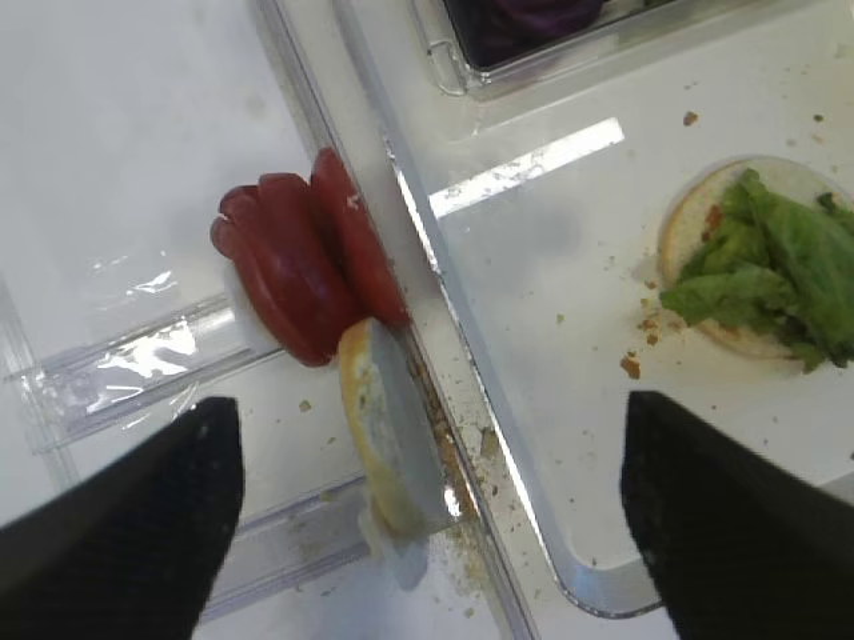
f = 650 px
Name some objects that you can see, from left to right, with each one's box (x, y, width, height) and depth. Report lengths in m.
clear plastic container: [0, 0, 368, 620]; 0.312 m
red tomato: [211, 175, 152, 190]; 0.249 m
red tomato: [311, 148, 100, 180]; 0.249 m
clear plastic container: [336, 0, 518, 617]; 0.308 m
round bread bun: [339, 319, 109, 220]; 0.223 m
round bread bun: [659, 156, 191, 203]; 0.294 m
green lettuce: [661, 169, 193, 202]; 0.266 m

